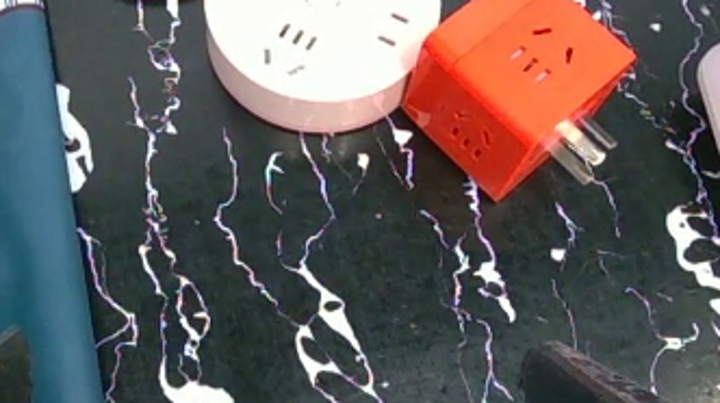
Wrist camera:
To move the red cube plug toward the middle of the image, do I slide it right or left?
Left
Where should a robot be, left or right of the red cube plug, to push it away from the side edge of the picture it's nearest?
Right
